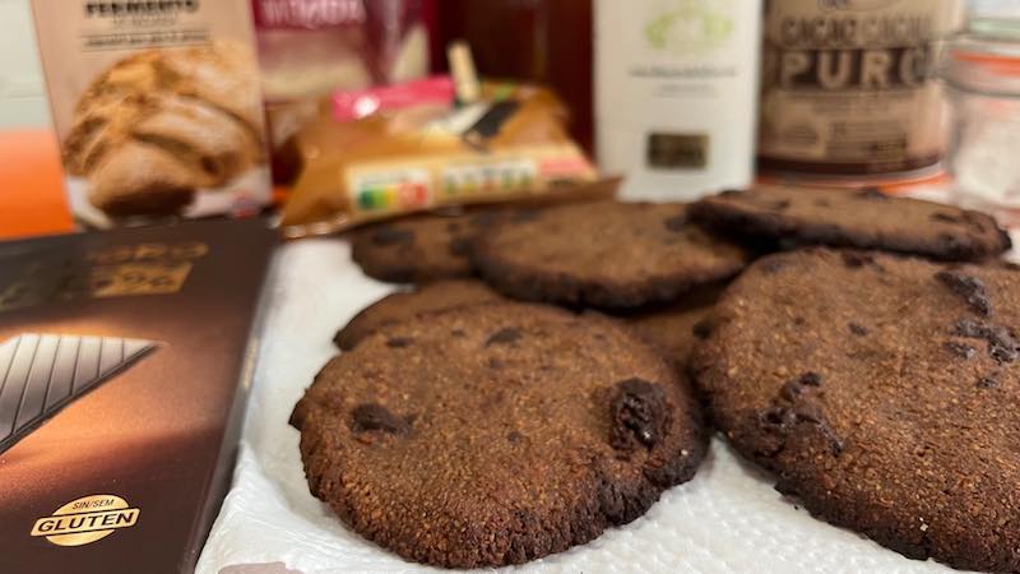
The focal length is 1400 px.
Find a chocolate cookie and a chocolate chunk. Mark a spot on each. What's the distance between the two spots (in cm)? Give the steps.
Chocolate cookie: pixel (497, 434), depth ≈ 26.6 cm
Chocolate chunk: pixel (636, 415), depth ≈ 27.0 cm
Offset across the image ≈ 2.7 cm
Depth offset = 27.0 - 26.6 = 0.4 cm
Distance = √(offset across the image² + depth offset²) = √(2.7² + 0.4²) = 2.7 cm
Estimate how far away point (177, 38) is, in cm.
39.4
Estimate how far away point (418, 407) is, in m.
0.276
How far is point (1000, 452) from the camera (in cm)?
25.6
